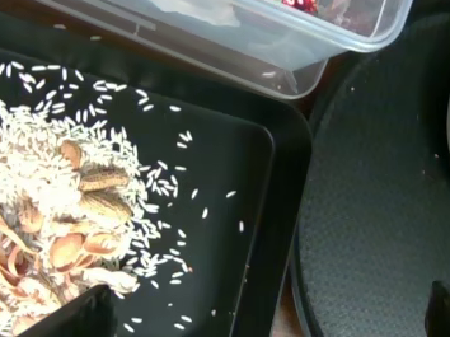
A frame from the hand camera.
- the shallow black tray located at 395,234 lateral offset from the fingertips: Right: 8.6 cm
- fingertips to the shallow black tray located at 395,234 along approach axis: 17.4 cm
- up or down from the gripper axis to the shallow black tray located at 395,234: Down
